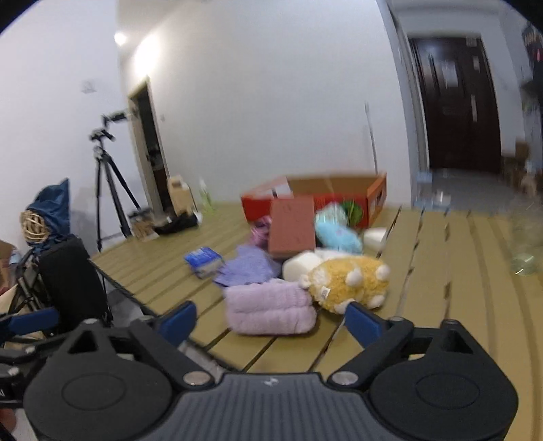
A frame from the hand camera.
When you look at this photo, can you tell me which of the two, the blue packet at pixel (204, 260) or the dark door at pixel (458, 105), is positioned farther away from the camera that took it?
The dark door sits farther back.
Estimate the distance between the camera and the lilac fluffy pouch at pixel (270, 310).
Depth: 0.257 m.
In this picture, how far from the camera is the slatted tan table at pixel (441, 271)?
Roughly 0.306 m.
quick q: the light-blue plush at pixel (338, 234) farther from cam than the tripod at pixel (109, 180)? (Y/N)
N
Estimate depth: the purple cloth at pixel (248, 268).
Close to 0.365 m.
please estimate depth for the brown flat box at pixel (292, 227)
Approximately 0.388 m.
